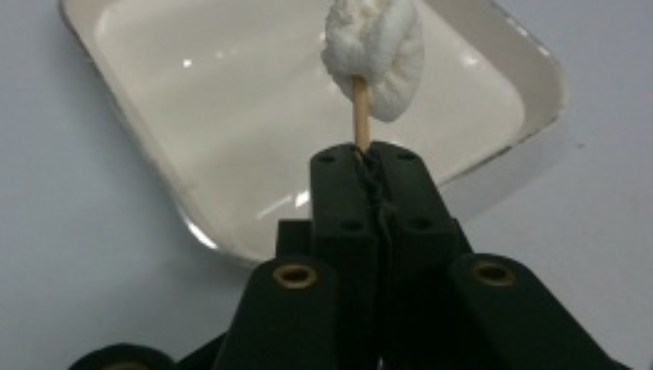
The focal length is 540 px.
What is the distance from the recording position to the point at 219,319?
15.6cm

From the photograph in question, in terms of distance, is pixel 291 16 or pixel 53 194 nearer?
pixel 53 194

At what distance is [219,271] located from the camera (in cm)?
16.4

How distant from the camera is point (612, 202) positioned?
0.650 feet

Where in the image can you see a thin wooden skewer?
(358, 108)

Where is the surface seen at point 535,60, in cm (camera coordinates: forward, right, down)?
(21.0, 8.1, -4.8)

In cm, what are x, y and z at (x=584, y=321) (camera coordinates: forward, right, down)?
(17.2, 8.1, 4.3)

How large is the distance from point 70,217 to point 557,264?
0.518ft

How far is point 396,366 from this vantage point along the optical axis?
8.2 centimetres

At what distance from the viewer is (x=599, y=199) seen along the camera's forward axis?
0.650 ft

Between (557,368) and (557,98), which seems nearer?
(557,368)

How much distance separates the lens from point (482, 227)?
0.606ft

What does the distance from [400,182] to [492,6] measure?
0.516ft

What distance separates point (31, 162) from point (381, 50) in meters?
0.137

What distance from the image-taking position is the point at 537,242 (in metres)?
0.185

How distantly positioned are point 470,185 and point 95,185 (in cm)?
12.8

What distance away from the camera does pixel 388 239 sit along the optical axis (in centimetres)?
7.9

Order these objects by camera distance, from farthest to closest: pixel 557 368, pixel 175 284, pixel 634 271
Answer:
pixel 634 271, pixel 175 284, pixel 557 368
